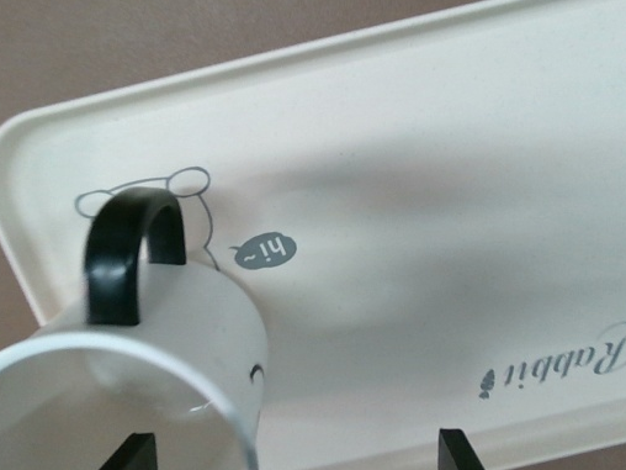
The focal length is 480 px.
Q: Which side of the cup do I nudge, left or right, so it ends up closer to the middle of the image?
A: left
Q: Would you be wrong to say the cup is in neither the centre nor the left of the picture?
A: yes
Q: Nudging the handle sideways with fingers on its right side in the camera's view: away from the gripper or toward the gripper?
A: away from the gripper
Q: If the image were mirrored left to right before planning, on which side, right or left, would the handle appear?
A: right
